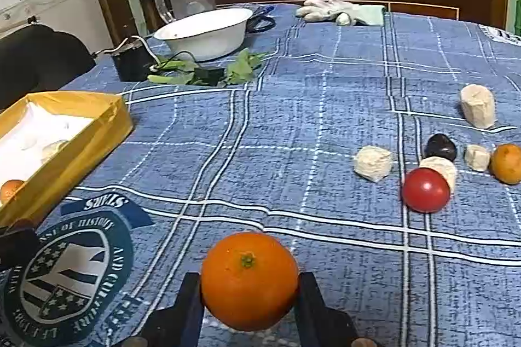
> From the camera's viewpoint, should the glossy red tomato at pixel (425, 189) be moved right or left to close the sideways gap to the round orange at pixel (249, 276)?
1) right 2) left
2
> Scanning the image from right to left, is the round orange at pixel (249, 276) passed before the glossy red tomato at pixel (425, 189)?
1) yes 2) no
2
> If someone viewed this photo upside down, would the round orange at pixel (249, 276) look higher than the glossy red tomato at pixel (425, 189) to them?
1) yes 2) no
1
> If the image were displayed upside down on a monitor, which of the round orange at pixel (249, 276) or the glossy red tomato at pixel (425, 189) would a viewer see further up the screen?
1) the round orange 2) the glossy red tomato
1
